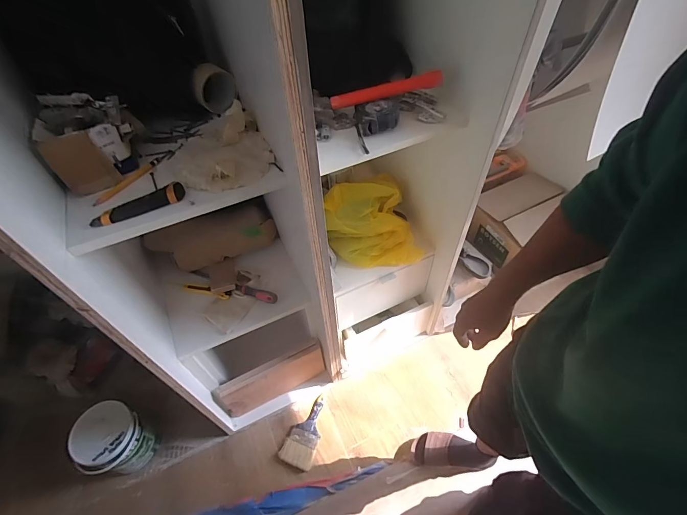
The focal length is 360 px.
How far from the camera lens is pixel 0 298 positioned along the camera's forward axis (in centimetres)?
119.8

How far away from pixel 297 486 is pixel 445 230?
90.2cm

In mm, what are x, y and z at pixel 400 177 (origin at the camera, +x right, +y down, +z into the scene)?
(160, -224, 1015)

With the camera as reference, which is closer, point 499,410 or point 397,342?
point 499,410

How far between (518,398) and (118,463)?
3.598 ft

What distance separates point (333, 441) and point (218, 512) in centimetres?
38.5

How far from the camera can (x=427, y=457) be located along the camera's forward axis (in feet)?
3.584

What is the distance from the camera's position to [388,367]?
133.6 cm

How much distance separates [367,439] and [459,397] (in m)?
0.347

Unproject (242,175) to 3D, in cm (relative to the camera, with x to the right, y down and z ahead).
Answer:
(-17.9, -14.5, 64.2)

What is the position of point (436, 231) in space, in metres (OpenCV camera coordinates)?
(0.286, -0.080, 1.117)

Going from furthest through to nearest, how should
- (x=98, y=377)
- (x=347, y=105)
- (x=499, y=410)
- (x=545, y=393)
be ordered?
1. (x=98, y=377)
2. (x=347, y=105)
3. (x=499, y=410)
4. (x=545, y=393)

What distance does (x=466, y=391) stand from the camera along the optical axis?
1.264m

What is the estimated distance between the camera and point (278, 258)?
1.045 metres

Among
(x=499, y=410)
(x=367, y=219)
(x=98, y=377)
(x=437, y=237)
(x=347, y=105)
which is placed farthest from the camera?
(x=98, y=377)

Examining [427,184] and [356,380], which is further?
[356,380]

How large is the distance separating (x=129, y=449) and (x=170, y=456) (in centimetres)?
15.7

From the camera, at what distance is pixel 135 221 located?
59.4 cm

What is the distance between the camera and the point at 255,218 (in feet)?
3.376

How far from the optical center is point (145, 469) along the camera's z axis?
3.713 ft

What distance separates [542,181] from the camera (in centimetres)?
146.8

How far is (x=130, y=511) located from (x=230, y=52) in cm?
127.7

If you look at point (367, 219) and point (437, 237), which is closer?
point (367, 219)
